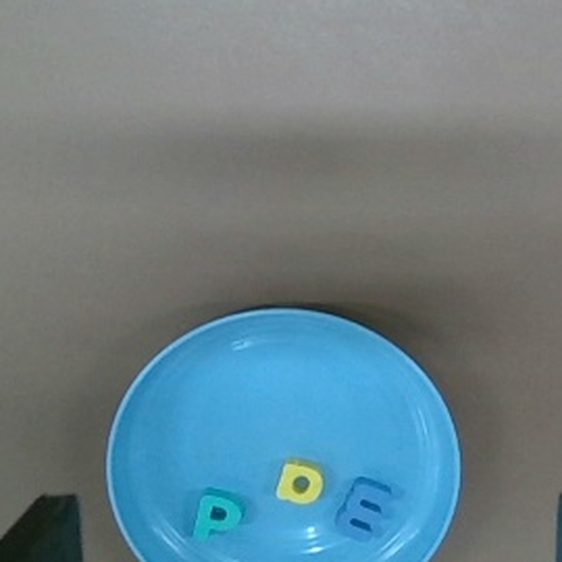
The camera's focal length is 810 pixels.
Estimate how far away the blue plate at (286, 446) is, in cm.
45.5
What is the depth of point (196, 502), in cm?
47.3
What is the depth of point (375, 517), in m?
0.47
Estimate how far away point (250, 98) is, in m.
0.43
